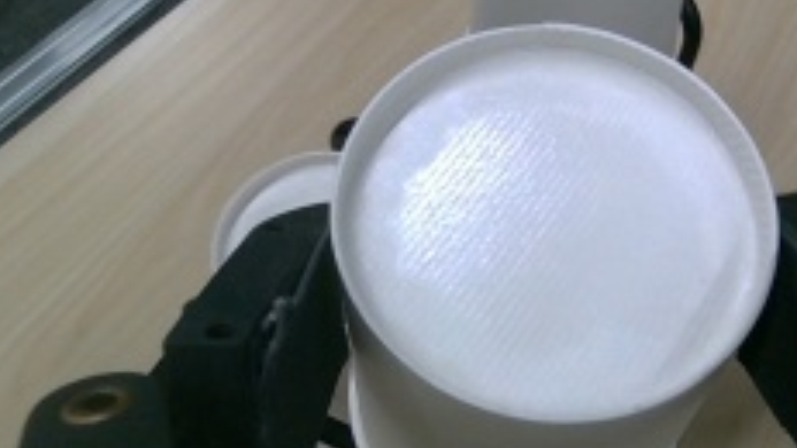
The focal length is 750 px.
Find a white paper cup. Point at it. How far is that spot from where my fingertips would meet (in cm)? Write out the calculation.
Where the fingertips would meet: pixel (537, 260), depth ≈ 11.4 cm
White paper cup: pixel (557, 211), depth ≈ 8.5 cm
Ahead = object depth − fingertip depth = 8.5 − 11.4 = -2.9 cm
Right of the fingertips ≈ 0.0 cm
Down from the fingertips ≈ -0.7 cm
Straight-line distance = √(ahead² + right² + down²) = √((-2.9)² + 0.0² + (-0.7)²) = 3.0 cm
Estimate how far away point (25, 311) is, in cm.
33.8
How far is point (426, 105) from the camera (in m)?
0.090
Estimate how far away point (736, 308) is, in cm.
8.0
